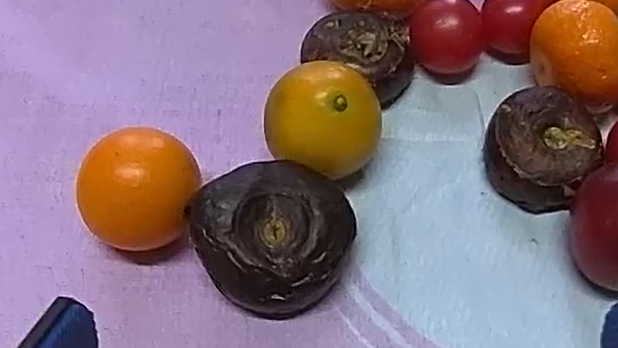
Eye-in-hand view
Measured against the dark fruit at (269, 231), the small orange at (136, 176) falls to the left in the image.
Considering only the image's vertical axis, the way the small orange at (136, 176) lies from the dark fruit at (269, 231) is up.
